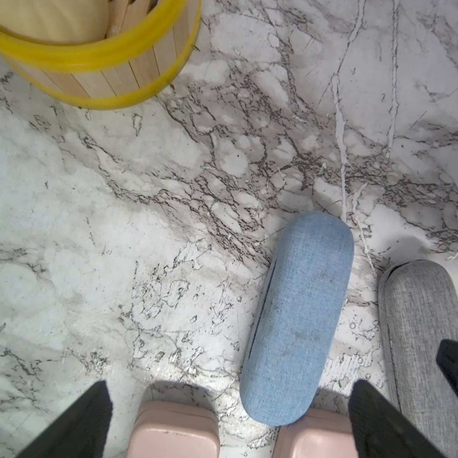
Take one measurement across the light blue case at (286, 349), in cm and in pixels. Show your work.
True span ≈ 15.4 cm
Edges: (264, 423), (328, 214)
Span in pixels = √((328 - 264)² + (423 - 214)²) = 219 px
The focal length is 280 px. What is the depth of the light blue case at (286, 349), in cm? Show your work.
Distance from the camera = focal length × true span / span in pixels = 280 × 15.4 / 219 = 19.7 cm
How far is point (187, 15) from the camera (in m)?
0.18
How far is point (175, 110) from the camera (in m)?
0.22
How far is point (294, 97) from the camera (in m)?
0.23
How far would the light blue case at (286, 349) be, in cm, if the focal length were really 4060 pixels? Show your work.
Distance from the camera = focal length × true span / span in pixels = 4060 × 15.4 / 219 = 285.5 cm
